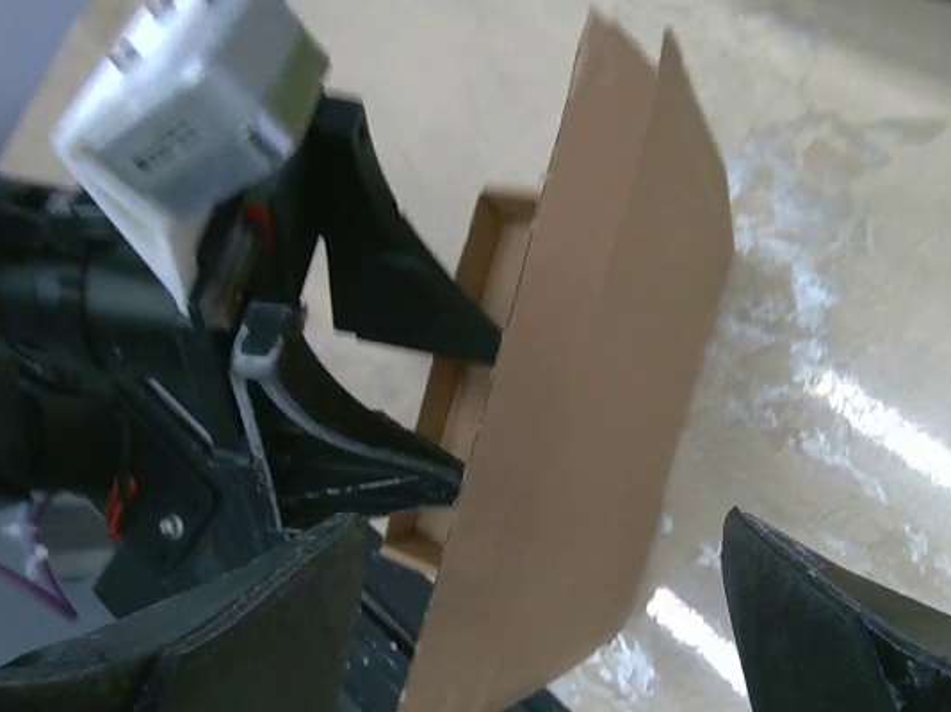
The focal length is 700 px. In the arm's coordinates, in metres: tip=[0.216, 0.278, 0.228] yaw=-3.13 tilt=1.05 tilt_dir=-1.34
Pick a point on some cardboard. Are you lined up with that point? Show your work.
Cardboard: at (625, 267)
Where the gripper would land if it went straight down: (691, 528)
Offset right in the picture ~ 0.002 m
Offset up in the picture ~ 0.083 m
Picture right, in the arm's axes = (cos(yaw), sin(yaw)) = (cos(-3.13), sin(-3.13)) = (-1.000, -0.012)
Picture up, in the arm's axes = (-sin(yaw), cos(yaw)) = (0.012, -1.000)
Move = offset right * picture right + offset up * picture up = 0.002 * (-1.000, -0.012) + 0.083 * (0.012, -1.000) = (-0.001, -0.083) m
Goal = tip + move = (0.216, 0.278) + (-0.001, -0.083) = (0.215, 0.195) m
Distance to move = sqrt((-0.001)**2 + (-0.083)**2) = 0.083 m
Lined up (within 0.02 m)? 0.083 >= 0.02, so no
